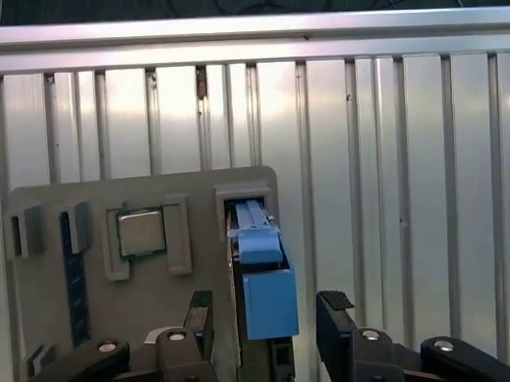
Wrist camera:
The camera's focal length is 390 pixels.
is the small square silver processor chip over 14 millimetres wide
Yes.
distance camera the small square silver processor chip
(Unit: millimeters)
Roughly 292 millimetres.
